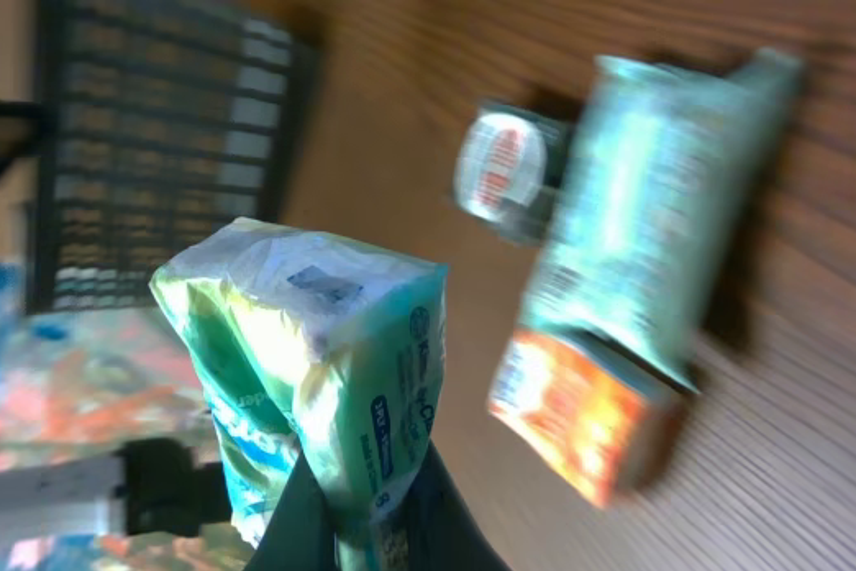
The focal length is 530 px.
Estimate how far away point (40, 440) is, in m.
1.16
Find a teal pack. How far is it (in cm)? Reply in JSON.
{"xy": [678, 128], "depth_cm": 18.2}
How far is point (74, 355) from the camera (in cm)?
110.1
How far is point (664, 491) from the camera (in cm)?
21.6
